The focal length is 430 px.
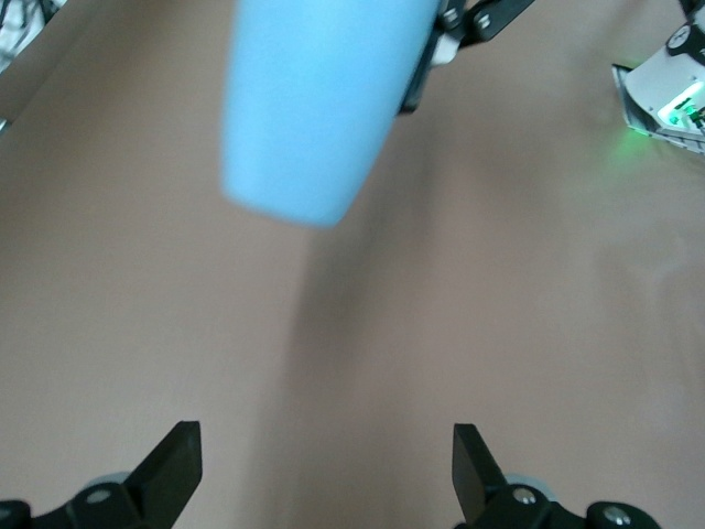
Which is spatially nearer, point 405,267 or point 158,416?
point 158,416

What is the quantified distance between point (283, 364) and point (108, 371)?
6.34 inches

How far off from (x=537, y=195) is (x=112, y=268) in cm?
56.2

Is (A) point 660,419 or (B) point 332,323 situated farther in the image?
(A) point 660,419

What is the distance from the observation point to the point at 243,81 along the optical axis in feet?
0.672

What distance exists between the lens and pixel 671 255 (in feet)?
2.110

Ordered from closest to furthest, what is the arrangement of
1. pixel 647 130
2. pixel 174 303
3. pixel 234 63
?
pixel 234 63 → pixel 174 303 → pixel 647 130

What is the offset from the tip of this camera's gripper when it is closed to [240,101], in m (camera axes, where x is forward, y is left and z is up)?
(0.046, 0.047, 0.145)

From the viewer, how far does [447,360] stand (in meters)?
0.478

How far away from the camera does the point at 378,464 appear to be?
0.412 metres

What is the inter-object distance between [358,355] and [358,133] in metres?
0.288

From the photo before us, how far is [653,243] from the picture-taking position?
0.645 m

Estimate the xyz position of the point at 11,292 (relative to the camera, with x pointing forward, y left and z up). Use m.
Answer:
(0.399, 0.325, -0.022)

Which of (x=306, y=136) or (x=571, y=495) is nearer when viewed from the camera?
(x=306, y=136)

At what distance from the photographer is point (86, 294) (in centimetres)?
41.6

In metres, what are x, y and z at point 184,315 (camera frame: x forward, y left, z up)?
(0.432, 0.174, -0.047)

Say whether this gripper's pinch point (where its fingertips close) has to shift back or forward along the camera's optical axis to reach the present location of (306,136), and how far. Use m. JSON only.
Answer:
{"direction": "forward", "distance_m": 0.047}

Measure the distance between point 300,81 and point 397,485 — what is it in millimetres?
368

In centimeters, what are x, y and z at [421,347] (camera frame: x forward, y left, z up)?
(47.7, -7.3, -8.8)

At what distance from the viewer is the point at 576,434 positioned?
0.473m

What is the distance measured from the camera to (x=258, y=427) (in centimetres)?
40.2

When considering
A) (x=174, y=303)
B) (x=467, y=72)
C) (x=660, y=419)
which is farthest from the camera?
(x=467, y=72)

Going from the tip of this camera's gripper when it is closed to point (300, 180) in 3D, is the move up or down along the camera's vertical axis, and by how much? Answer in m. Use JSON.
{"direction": "up", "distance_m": 0.109}

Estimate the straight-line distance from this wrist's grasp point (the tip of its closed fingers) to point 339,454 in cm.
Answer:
27.0

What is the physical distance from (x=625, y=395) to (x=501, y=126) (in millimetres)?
429

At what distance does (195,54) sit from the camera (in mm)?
595

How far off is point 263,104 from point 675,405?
23.51 inches
